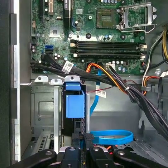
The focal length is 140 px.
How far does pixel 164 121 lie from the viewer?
225mm

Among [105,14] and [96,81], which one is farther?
[105,14]

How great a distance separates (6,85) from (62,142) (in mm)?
90

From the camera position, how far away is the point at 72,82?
0.161 m

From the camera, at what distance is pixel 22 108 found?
22.8 cm

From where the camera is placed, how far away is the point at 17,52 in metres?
0.141

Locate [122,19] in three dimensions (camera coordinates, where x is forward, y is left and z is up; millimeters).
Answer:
(309, -82, 137)

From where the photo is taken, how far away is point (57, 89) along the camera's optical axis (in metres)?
0.161

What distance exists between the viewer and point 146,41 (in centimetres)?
33.4

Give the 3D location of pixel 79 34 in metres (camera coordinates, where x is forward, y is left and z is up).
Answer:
(0.302, 0.010, 0.105)

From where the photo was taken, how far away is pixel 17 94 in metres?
0.143

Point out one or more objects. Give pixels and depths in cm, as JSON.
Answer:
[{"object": "metal drive cage", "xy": [43, 105], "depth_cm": 30.6}, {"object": "disk", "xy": [75, 105], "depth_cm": 16.1}]

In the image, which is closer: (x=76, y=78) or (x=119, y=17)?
(x=76, y=78)

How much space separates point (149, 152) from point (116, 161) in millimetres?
206

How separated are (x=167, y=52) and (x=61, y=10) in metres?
0.256

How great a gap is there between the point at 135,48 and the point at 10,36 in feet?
0.830

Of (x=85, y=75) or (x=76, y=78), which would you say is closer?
(x=76, y=78)

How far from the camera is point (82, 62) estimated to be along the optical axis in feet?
0.985
